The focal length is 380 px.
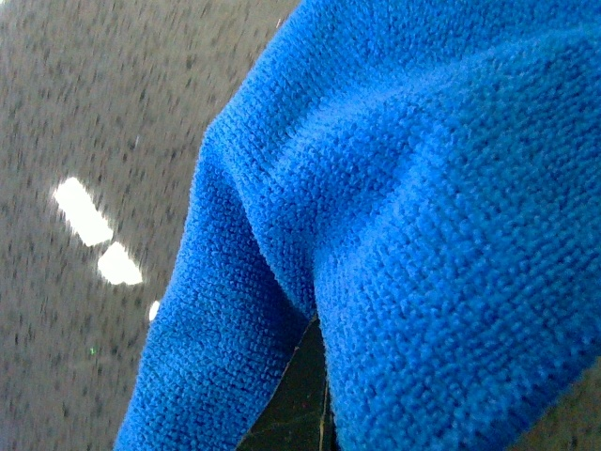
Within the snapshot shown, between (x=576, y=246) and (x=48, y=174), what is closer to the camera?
(x=576, y=246)

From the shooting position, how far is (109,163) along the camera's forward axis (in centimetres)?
14.8

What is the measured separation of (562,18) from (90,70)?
0.167 meters

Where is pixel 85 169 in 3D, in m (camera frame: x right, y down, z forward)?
(-0.087, -0.025, 0.150)

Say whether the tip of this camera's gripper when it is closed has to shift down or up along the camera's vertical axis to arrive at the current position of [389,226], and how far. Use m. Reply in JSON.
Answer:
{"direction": "up", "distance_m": 0.023}

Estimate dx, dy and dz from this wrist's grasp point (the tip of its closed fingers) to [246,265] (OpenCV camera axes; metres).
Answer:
(-0.021, -0.014, -0.008)

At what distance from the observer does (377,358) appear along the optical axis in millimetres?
59

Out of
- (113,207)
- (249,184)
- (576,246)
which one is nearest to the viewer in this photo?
(576,246)

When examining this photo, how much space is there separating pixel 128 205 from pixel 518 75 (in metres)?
0.131

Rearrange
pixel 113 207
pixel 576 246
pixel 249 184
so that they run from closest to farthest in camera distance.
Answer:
pixel 576 246, pixel 249 184, pixel 113 207

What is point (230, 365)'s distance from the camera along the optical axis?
8.8cm

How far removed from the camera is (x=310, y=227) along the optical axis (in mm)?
76

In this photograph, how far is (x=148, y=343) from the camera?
9.7 cm

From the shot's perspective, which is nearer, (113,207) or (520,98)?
(520,98)

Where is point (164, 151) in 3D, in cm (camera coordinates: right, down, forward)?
(-5.2, -3.0, 14.2)

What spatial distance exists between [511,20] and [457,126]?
1.64 inches

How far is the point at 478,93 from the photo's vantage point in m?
0.063

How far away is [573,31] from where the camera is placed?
7.2 cm

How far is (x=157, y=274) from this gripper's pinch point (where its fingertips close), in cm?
6.8

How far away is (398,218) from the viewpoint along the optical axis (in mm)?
62

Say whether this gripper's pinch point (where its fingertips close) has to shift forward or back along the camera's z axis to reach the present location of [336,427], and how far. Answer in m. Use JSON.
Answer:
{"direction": "back", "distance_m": 0.037}

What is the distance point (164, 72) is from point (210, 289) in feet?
0.331

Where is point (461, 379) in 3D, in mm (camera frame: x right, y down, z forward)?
(24, 23, 56)

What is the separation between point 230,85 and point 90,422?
13.1cm

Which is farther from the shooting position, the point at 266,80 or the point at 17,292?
the point at 17,292

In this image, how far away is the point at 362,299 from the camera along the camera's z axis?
0.206 ft
